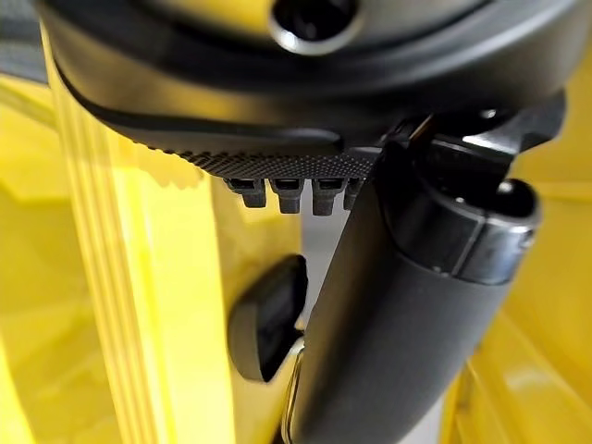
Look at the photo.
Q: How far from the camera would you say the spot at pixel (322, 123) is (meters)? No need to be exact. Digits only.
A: 0.05
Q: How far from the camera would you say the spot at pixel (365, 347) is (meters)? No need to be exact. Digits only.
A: 0.07
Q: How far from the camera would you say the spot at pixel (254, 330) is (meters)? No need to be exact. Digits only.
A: 0.33
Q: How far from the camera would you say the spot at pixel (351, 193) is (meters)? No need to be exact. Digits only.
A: 0.15
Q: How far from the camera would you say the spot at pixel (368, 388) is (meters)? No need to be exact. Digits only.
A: 0.08
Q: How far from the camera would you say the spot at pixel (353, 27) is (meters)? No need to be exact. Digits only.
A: 0.04
